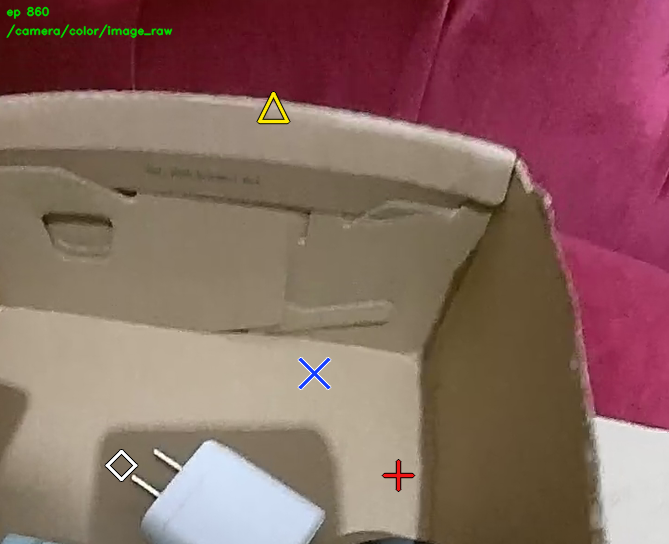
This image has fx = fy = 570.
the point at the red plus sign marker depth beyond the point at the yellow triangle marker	4.0 centimetres
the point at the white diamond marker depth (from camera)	20.3 centimetres
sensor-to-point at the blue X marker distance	25.1 centimetres
